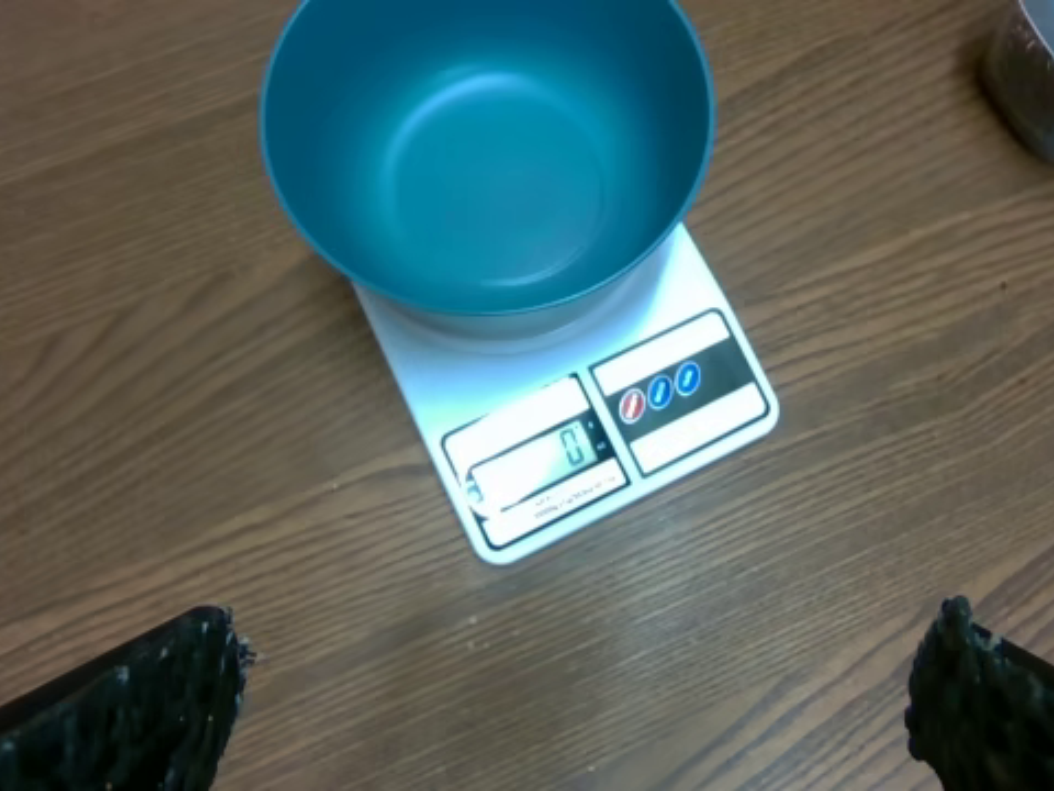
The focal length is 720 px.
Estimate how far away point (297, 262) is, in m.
0.352
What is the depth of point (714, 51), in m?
0.392
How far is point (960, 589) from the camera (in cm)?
32.8
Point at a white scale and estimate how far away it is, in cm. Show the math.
Pixel: (574, 416)
Opposite edges: (422, 432), (724, 296)
Span in the image = sqrt((724 - 422)**2 + (432 - 296)**2) = 331 px
Real span ~ 15.1 cm
Distance = focal length * real span / span in the image = 720 * 15.1 / 331 = 32.8 cm
